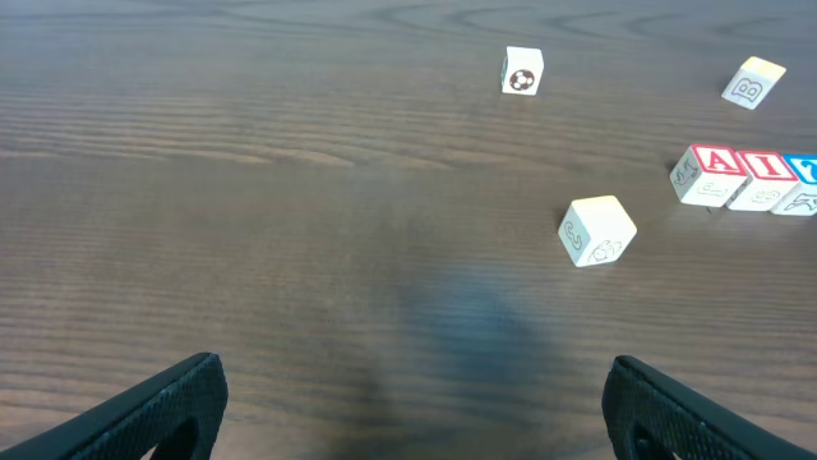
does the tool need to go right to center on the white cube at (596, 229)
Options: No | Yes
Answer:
Yes
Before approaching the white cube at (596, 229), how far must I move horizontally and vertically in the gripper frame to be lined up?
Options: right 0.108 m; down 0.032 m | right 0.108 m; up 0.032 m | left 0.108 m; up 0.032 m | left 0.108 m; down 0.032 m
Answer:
right 0.108 m; down 0.032 m
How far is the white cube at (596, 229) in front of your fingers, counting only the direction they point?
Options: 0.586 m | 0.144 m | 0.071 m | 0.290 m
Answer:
0.144 m
